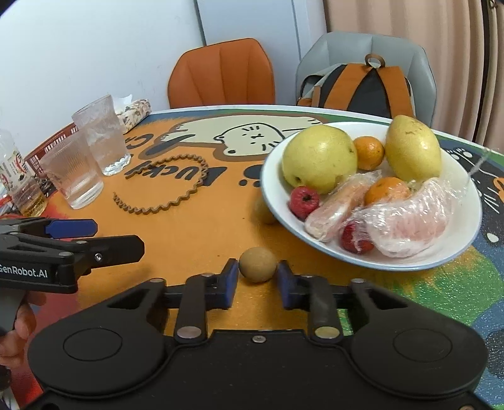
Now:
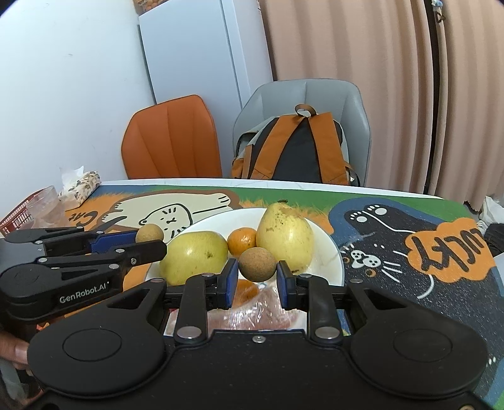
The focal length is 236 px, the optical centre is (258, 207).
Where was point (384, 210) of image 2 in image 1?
[470, 154]
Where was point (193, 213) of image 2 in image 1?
[282, 131]
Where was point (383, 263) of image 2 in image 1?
[483, 195]
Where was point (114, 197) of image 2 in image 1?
[171, 122]
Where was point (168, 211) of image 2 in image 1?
[249, 129]
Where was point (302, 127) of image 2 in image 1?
[371, 77]
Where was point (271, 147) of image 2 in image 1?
[341, 90]
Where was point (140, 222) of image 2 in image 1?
[216, 138]
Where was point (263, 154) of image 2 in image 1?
[333, 95]
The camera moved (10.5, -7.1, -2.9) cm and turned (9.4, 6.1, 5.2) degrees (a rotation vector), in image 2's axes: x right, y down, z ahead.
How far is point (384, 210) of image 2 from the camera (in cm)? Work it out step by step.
In image 1: (470, 154)
Lens distortion: too large to triangulate
Estimated depth ≈ 32.3 cm
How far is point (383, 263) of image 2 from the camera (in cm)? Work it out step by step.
In image 1: (483, 195)
Lens distortion: too large to triangulate
Estimated depth ≈ 24.4 cm
